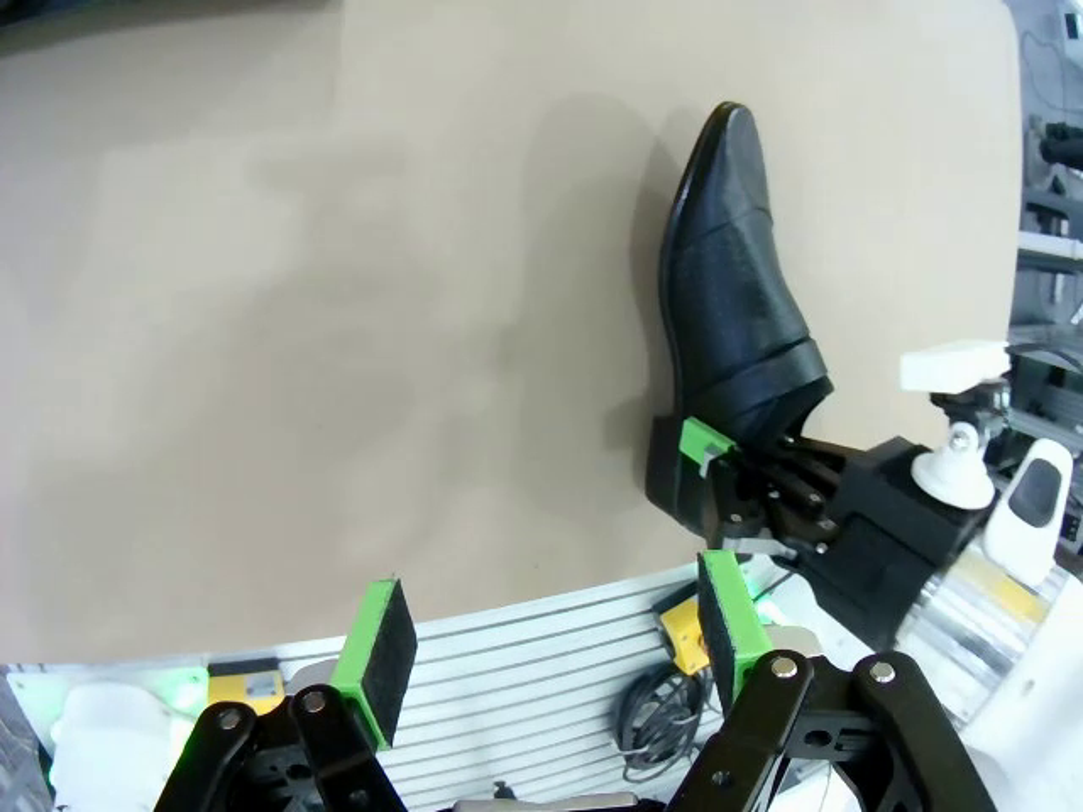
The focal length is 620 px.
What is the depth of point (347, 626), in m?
0.389
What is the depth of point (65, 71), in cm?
22.3
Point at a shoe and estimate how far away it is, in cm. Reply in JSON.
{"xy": [750, 373], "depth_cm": 33.6}
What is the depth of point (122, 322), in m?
0.282
